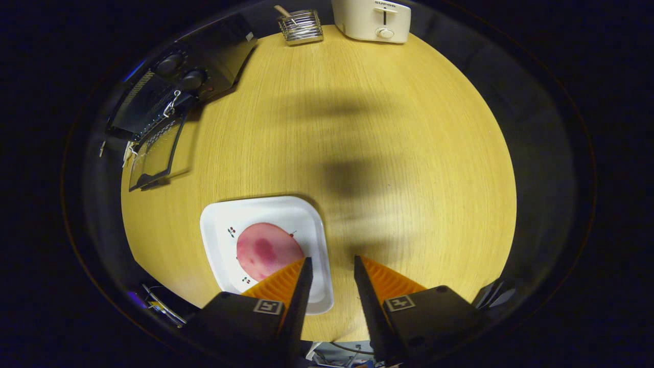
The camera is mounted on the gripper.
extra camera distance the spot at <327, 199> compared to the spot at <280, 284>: 78 millimetres
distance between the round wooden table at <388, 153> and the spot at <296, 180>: 105 millimetres
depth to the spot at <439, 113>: 167 millimetres
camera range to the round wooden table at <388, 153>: 171 millimetres
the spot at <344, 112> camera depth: 175 millimetres
